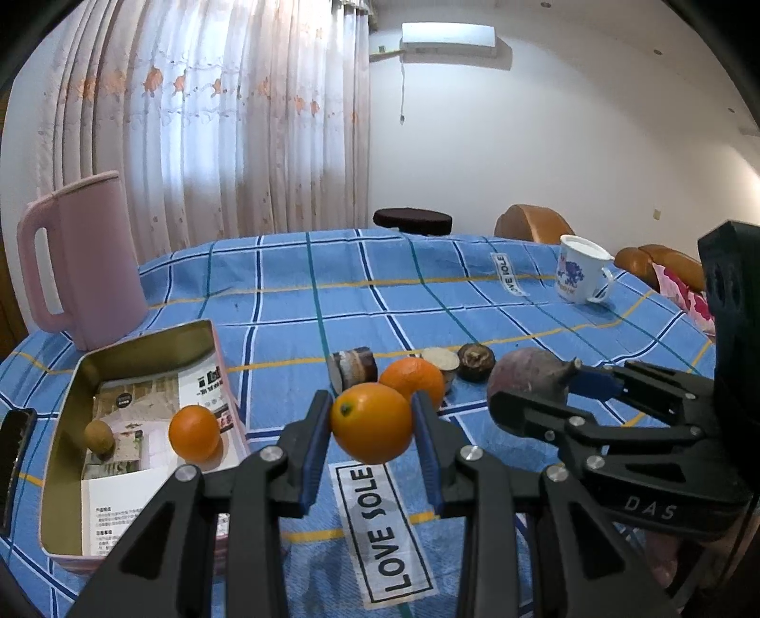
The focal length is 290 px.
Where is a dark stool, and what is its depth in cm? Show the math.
Location: (410, 219)
Opposite edges: (373, 215), (452, 225)
Size in the image = sqrt((452 - 373)^2 + (225 - 215)^2) = 80 px
Actual size ≈ 58.0 cm
Depth = focal length * actual size / size in the image = 290 * 58.0 / 80 = 210.2 cm
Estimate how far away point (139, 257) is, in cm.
75.8
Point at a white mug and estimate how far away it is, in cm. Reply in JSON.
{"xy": [584, 260], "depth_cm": 36.0}
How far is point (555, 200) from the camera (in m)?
2.02
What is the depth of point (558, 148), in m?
1.78
